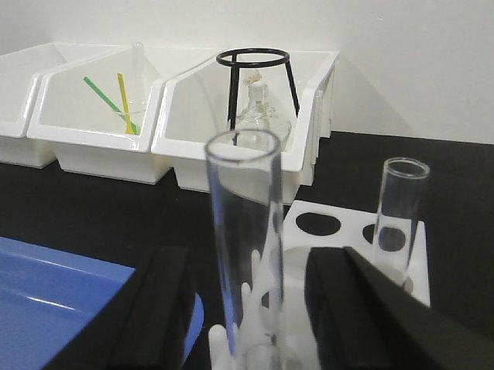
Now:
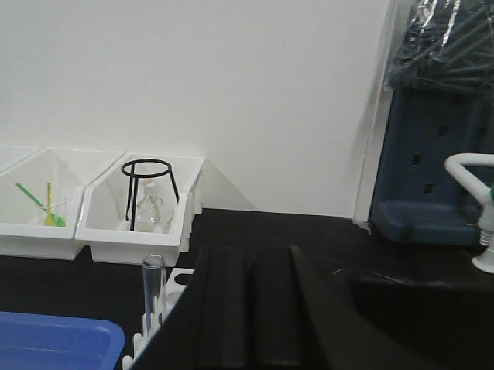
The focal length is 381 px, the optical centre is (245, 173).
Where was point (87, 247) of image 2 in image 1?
[172, 169]
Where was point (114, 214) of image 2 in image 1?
[210, 128]
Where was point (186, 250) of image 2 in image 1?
[309, 183]
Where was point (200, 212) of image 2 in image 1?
[327, 134]
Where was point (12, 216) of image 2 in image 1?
[87, 125]
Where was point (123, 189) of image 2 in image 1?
[223, 97]
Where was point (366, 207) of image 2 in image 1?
out of view
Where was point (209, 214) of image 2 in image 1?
[341, 138]
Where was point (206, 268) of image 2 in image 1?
on the gripper
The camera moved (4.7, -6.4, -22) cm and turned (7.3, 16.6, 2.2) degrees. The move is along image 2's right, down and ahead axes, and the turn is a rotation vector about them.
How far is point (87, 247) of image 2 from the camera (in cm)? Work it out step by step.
In image 1: (172, 169)
Lens distortion: small
With the camera's turn undone = (172, 169) rotated by (-7.3, -16.6, -2.2) degrees = (47, 226)
Disparity in x = 47 − 87 = -40 px
Pixels from centre = 47 − 245 = -198 px
Depth = (focal length × move right − pixels from centre × move ahead) ÷ disparity = (381 × 4.7 − (-198) × (-22)) ÷ (-40) = (1790.7 − 4356) ÷ (-40) = -2565.3 ÷ (-40) = 64.1 cm
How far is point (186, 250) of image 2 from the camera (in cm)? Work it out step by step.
In image 1: (309, 183)
Lens distortion: small
With the camera's turn undone = (309, 183) rotated by (-7.3, -16.6, -2.2) degrees = (199, 232)
Disparity in y = 232 − 250 = -18 px
Pixels from centre = 232 − 173 = 59 px
Depth = (focal length × move down − pixels from centre × move ahead) ÷ disparity = (381 × (-6.4) − 59 × (-22)) ÷ (-18) = (-2438.4 − (-1298)) ÷ (-18) = -1140.4 ÷ (-18) = 63.4 cm
